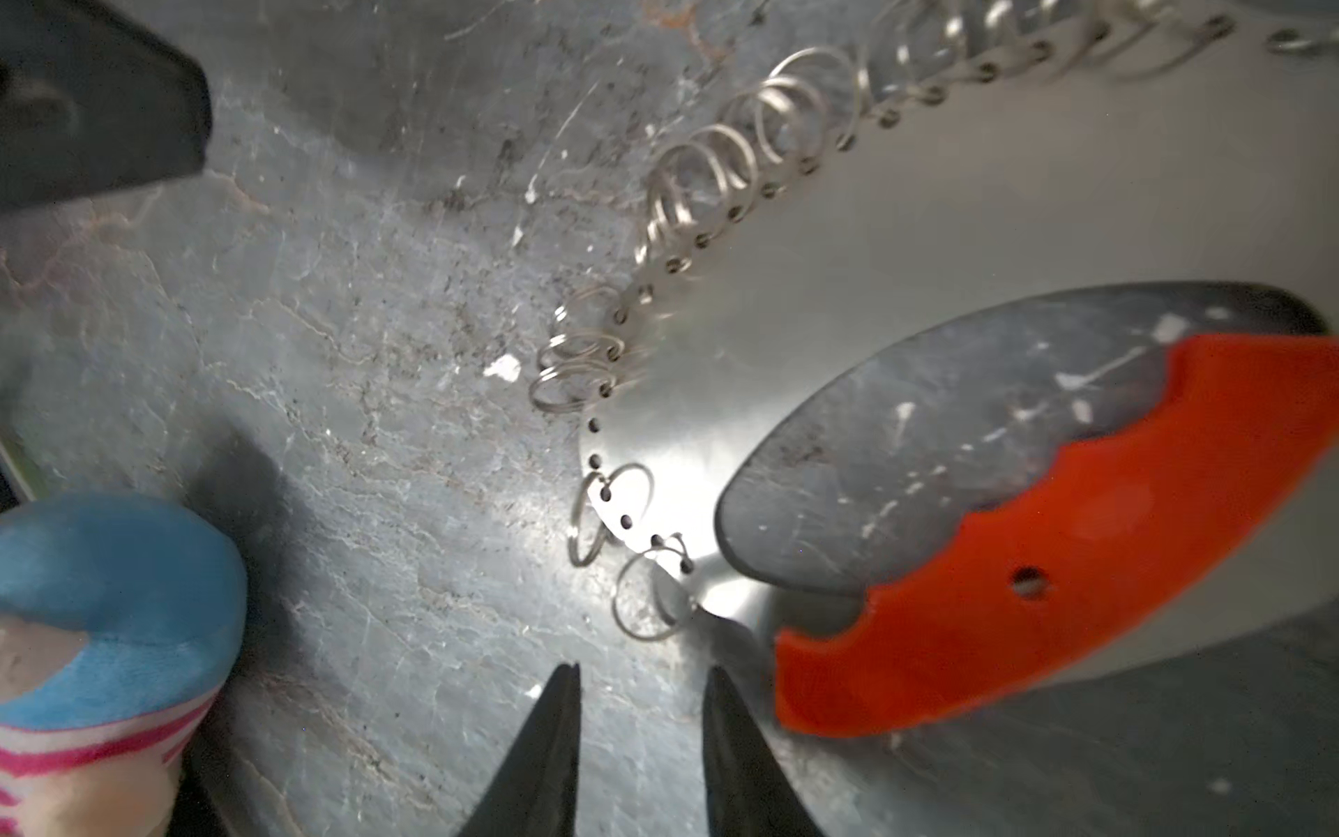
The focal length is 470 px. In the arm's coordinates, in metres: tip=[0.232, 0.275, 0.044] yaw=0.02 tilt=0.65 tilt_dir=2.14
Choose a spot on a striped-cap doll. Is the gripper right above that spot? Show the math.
Striped-cap doll: pixel (109, 615)
Where the gripper would land: (679, 633)
Offset right in the image: about -0.152 m
Offset up in the image: about 0.003 m
Image right, in the arm's axes = (cos(yaw), sin(yaw)) = (cos(0.02), sin(0.02)) = (1.000, 0.020)
Image up, in the arm's axes = (-sin(yaw), cos(yaw)) = (-0.020, 1.000)
Move = offset right * image right + offset up * image up = -0.152 * (1.000, 0.020) + 0.003 * (-0.020, 1.000) = (-0.152, 0.000) m
New position = tip + move = (0.232, 0.275) + (-0.152, 0.000) = (0.080, 0.275) m
Distance to move = sqrt((-0.152)^2 + 0.000^2) = 0.152 m
Lined up (within 0.02 m)? 0.152 >= 0.02, so no
